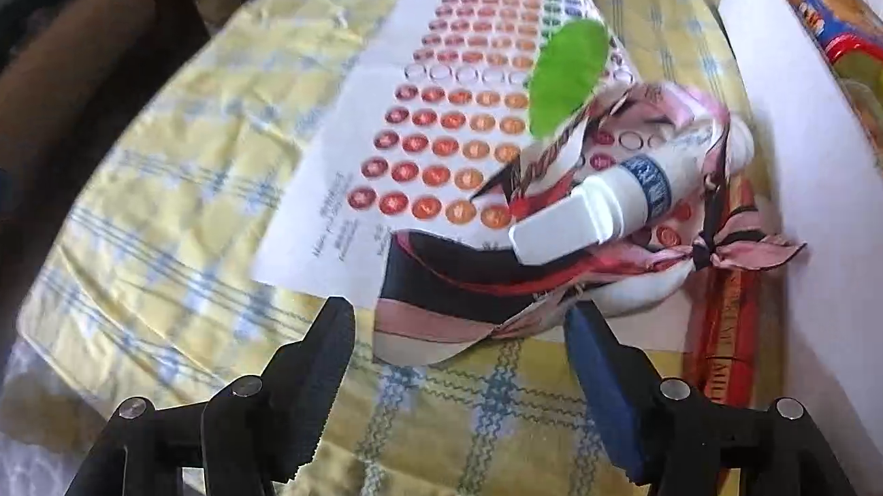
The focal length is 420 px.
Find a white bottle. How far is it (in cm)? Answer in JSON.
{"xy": [615, 202], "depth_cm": 12.5}
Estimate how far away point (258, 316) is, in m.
0.13
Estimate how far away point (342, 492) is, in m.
0.09
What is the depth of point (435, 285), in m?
0.12
